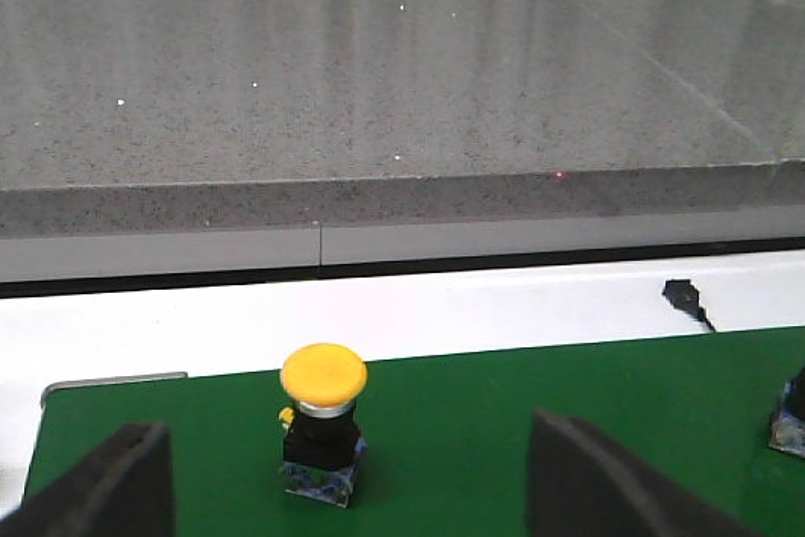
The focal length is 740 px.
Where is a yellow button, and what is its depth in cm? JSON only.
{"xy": [323, 375], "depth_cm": 33.0}
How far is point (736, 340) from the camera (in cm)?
46.1
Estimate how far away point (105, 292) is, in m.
0.603
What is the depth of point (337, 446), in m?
0.342
